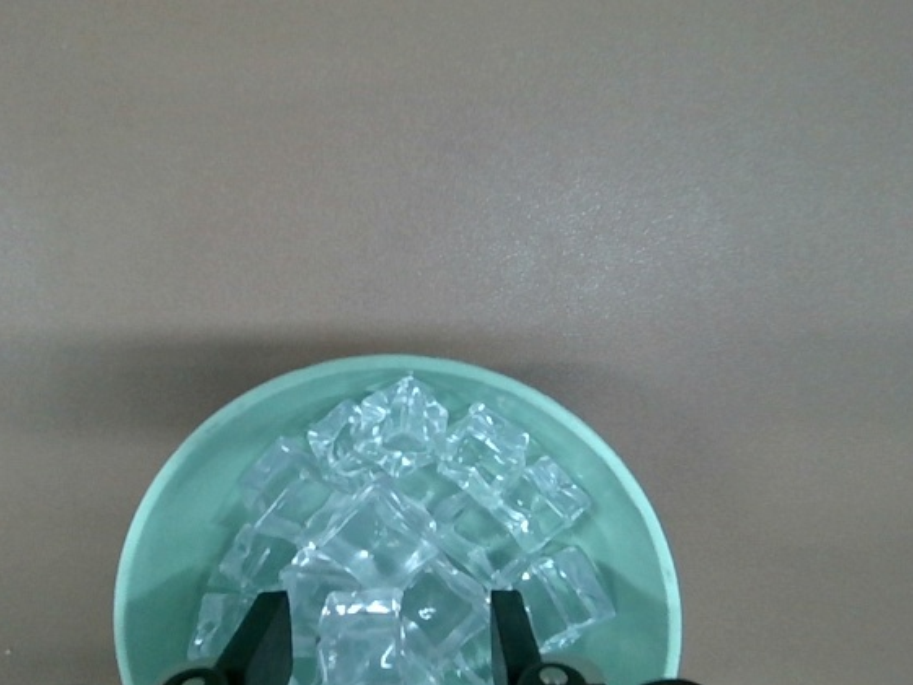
(1) Could you tell me whether the ice cube at (482, 448) would fit into a gap 3.9 centimetres wide? (yes/no)
Solution: Yes
(2) Depth estimate for the ice cube at (482, 448), please. Roughly is fine. Say it as you would aloud.
Solution: Seventeen centimetres
